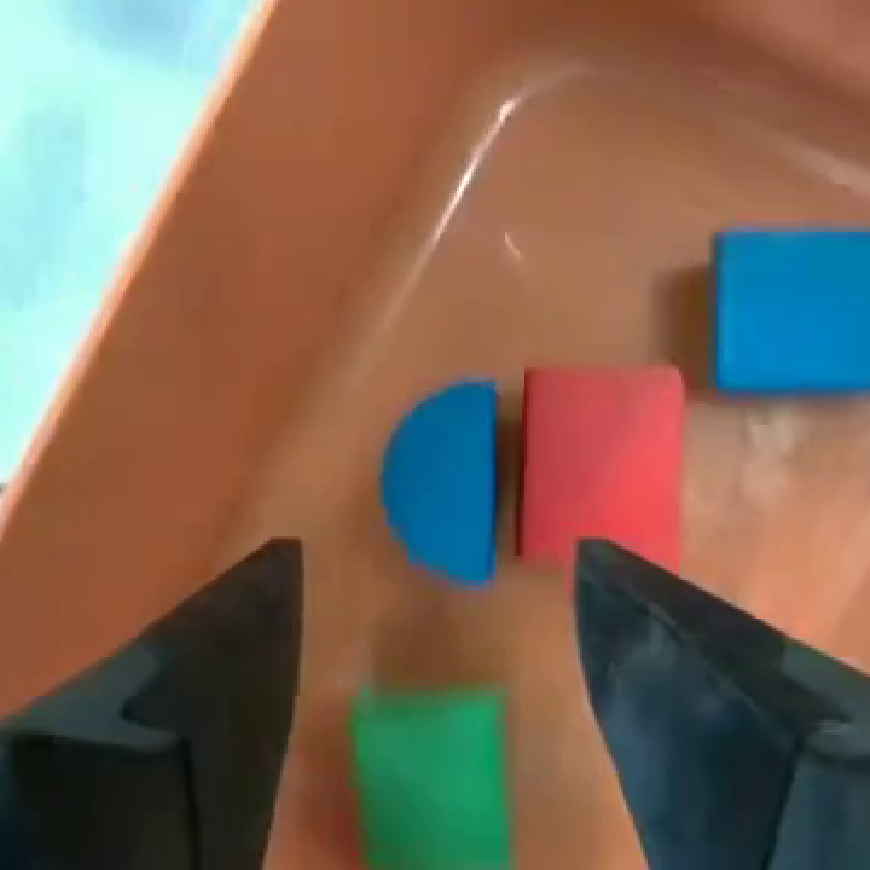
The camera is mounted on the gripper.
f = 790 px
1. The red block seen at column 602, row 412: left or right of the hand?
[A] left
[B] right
[B]
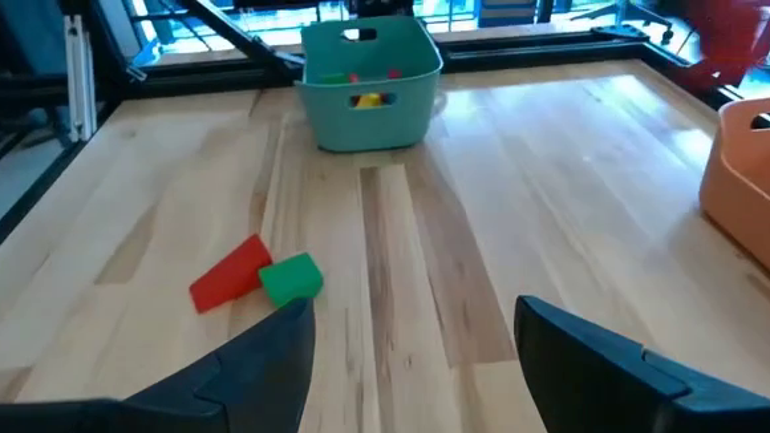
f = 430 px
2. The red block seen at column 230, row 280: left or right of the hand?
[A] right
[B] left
[B]
